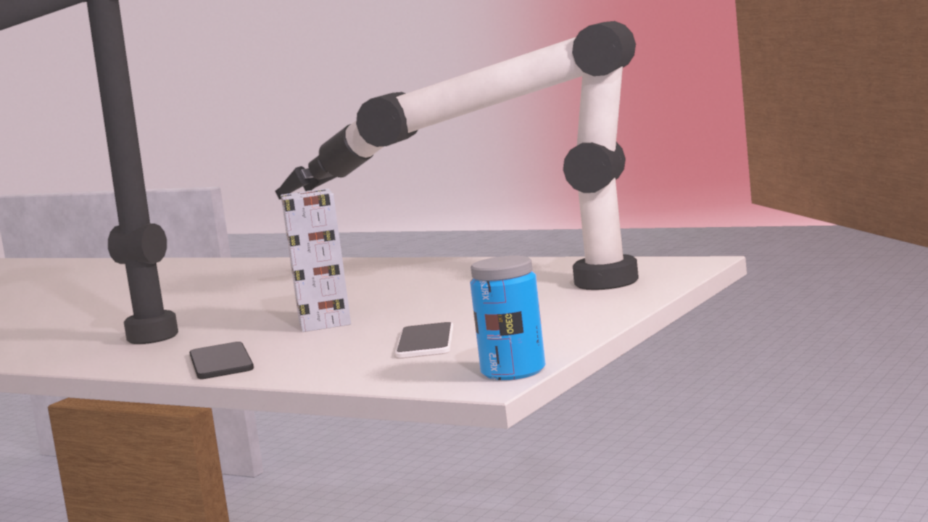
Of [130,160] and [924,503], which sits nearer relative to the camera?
[130,160]

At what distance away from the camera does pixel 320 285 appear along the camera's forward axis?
201.1 centimetres

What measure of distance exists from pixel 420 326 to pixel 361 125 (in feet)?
1.108

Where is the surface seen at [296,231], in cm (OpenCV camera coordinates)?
(-23.6, -4.1, 199.2)

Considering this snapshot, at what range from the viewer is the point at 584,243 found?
2.082m

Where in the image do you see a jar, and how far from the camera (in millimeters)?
(507, 317), 1625 millimeters

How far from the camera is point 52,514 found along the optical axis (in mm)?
3639

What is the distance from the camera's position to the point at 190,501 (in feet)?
10.182

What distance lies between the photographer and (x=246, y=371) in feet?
6.007

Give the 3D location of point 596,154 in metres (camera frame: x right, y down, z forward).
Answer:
(0.189, -0.153, 2.021)

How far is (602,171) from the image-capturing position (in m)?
2.023

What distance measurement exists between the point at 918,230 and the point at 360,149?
155.74 inches

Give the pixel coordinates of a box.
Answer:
[316,259]

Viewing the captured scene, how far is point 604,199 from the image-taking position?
2.049 metres

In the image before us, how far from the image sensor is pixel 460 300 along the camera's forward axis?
210.2cm

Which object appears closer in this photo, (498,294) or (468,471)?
(498,294)

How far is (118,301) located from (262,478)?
1.403 meters

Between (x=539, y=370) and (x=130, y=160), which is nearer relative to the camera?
(x=539, y=370)

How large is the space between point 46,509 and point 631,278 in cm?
218.8
